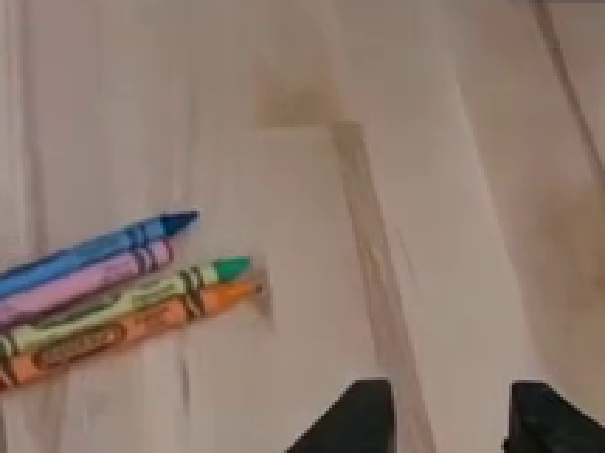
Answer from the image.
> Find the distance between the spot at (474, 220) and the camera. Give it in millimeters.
The depth is 335mm.
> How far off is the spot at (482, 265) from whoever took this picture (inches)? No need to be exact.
13in, roughly.
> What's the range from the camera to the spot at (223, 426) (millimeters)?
Close to 285mm.
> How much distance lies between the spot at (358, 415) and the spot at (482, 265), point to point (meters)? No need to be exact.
approx 0.24m
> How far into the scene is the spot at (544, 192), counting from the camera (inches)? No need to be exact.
Around 14in.
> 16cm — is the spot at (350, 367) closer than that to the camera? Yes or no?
No
